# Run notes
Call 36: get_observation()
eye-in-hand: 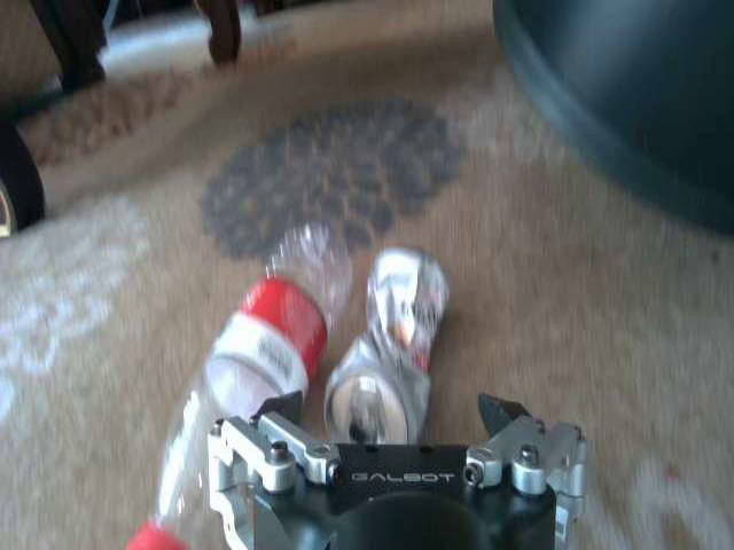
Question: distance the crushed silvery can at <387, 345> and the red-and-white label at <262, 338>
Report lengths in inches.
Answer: 3.1

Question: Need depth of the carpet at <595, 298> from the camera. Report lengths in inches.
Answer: 11.2

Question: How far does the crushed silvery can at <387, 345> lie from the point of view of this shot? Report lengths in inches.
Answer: 9.6

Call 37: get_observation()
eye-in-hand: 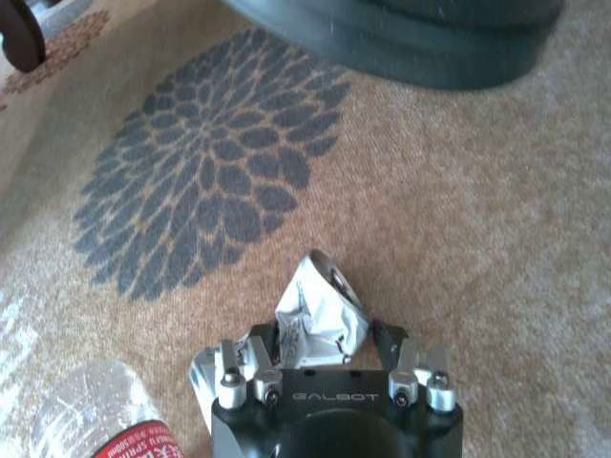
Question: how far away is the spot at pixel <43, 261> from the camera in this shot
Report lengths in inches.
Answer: 14.6

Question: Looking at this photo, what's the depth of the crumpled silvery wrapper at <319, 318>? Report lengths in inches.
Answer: 7.6

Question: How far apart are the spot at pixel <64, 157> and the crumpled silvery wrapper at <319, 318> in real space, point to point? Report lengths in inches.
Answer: 20.1

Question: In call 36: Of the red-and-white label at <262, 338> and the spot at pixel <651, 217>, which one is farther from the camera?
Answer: spot at pixel <651, 217>

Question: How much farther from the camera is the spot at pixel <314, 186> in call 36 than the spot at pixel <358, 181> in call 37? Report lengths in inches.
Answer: 8.0

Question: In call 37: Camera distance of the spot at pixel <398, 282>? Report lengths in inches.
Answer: 8.7

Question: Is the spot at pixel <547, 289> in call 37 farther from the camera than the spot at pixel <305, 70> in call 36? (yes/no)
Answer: No.

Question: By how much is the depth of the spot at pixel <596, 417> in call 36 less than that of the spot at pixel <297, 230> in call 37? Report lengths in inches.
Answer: 1.9

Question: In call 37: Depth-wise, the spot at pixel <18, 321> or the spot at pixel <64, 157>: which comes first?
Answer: spot at pixel <18, 321>

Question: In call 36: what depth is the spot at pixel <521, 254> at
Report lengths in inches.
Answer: 13.0

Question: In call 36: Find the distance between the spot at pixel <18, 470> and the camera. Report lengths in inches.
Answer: 10.9

